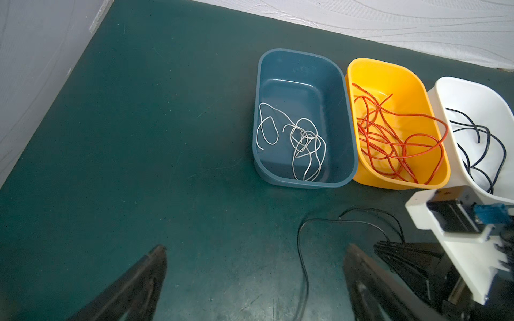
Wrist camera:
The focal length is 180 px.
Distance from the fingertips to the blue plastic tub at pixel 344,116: 29 cm.
